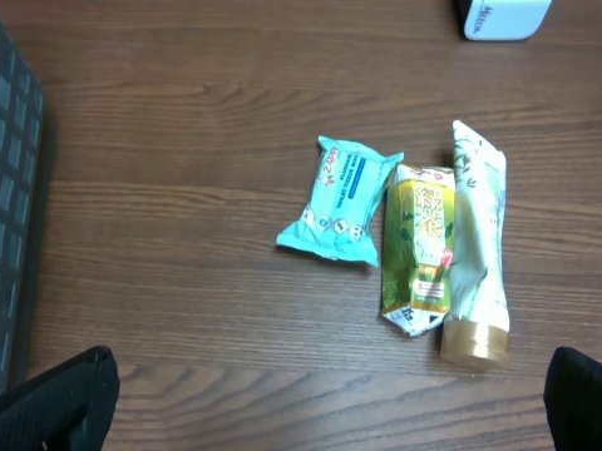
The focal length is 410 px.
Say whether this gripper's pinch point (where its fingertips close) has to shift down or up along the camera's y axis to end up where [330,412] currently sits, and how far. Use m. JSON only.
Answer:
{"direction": "down", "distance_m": 0.110}

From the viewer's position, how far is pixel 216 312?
34.4cm

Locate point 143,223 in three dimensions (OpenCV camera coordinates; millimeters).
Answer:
(-142, -2, 378)

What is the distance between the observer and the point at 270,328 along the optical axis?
1.107 ft

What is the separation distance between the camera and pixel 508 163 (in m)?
0.397

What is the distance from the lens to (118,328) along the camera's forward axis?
34.1cm

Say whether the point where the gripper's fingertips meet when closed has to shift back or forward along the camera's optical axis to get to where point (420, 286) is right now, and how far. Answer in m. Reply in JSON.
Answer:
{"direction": "forward", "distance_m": 0.210}

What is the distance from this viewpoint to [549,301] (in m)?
0.341

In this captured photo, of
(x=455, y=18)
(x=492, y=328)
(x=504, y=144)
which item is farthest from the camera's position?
(x=455, y=18)

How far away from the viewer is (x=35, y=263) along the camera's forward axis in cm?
36.5

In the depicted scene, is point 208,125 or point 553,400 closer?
point 553,400

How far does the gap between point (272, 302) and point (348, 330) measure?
67 mm

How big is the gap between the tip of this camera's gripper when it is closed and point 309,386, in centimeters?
24.2

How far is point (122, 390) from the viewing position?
32.2 centimetres

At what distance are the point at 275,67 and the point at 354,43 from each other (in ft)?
0.319

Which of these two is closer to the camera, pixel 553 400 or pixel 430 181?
pixel 553 400

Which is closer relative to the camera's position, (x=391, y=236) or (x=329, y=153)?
(x=391, y=236)

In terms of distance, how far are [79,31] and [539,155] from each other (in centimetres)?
52.4

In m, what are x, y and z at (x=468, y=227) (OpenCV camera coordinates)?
(0.137, 0.002, 0.324)

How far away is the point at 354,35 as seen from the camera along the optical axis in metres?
0.471

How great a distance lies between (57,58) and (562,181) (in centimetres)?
55.2

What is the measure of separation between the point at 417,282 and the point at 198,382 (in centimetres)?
18.7

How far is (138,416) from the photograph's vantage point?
1.030 feet

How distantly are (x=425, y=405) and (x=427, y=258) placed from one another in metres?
0.115

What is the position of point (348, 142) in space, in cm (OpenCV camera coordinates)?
(4.8, -8.4, 40.9)

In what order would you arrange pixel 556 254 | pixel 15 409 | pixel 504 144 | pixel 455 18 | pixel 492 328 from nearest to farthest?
pixel 15 409
pixel 492 328
pixel 556 254
pixel 504 144
pixel 455 18

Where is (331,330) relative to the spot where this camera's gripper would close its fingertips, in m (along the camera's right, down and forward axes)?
(0.021, 0.053, 0.241)
